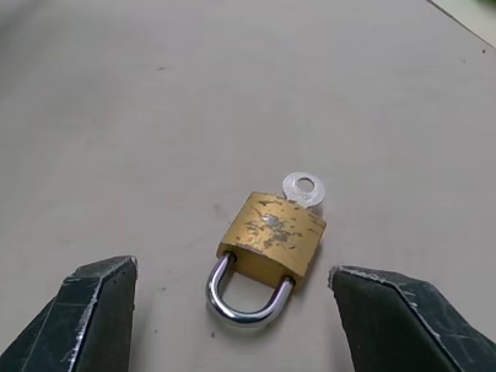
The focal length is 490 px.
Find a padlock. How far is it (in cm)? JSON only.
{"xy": [273, 237], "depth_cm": 12.6}
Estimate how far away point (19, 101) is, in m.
0.17
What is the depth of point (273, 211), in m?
0.13
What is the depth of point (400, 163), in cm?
17.4
